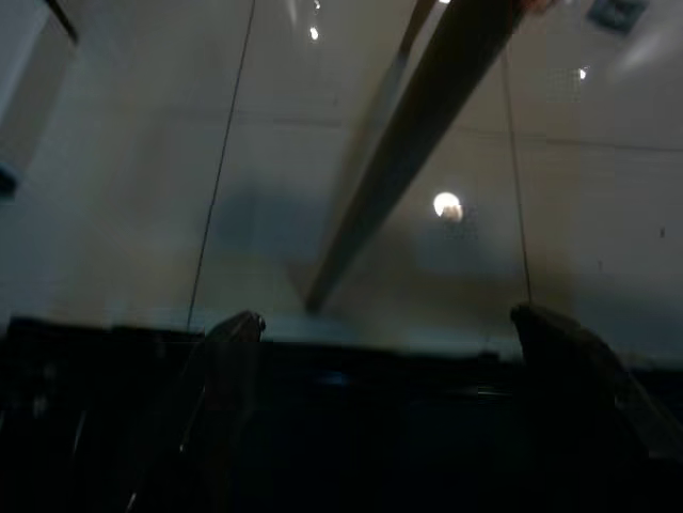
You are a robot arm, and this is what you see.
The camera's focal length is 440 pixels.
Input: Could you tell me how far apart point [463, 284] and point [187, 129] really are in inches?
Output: Estimated: 25.4 in.
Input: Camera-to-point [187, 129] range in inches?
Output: Approximately 36.0 in.
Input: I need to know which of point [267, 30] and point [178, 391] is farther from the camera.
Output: Point [267, 30] is the more distant one.
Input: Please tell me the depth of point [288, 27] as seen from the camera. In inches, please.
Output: Somewhere near 39.4 in.
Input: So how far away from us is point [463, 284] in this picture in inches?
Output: About 32.7 in.
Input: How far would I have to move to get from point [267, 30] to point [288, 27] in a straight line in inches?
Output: Close to 1.9 in.
